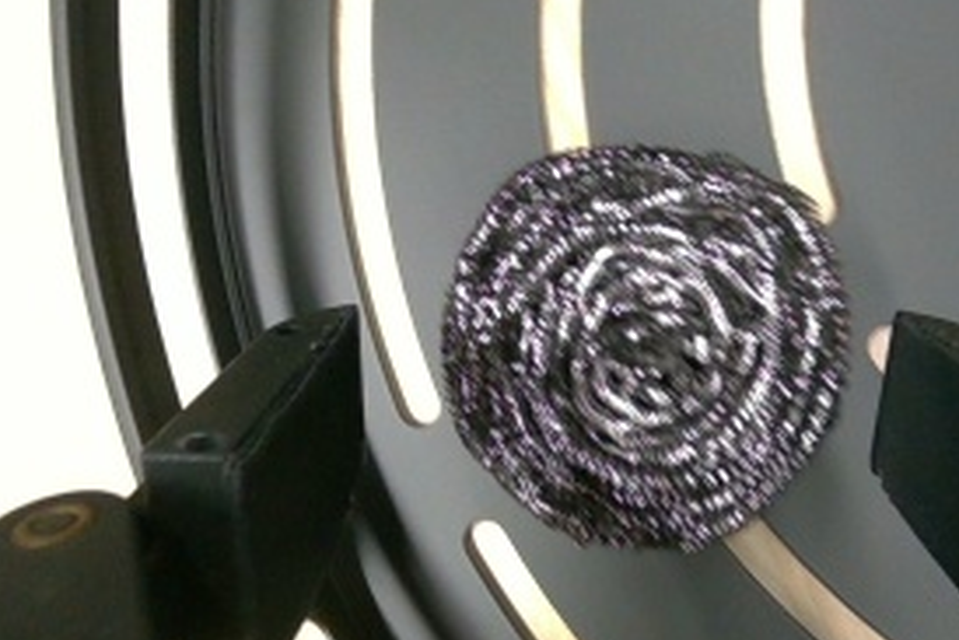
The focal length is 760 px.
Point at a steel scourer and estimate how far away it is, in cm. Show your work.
Position in the image: (645, 340)
Endpoints: (441, 337), (846, 358)
Size in the image = √((846 - 441)² + (358 - 337)²) = 406 px
True size ≈ 5.7 cm
Distance = focal length × true size / size in the image = 760 × 5.7 / 406 = 10.7 cm
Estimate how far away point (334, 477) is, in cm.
8.7
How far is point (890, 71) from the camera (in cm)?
13.4
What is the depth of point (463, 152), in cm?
14.4
